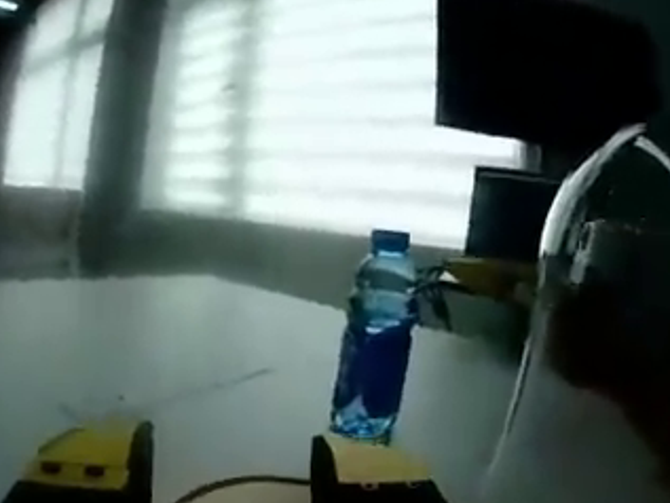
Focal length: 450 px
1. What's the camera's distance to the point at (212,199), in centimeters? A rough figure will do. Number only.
192
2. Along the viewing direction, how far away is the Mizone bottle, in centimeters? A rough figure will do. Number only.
43
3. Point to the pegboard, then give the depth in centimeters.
no pegboard in view
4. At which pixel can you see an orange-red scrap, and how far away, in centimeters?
orange-red scrap not visible
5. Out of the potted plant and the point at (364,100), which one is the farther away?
can't see any potted plant
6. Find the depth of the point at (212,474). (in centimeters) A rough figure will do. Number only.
33
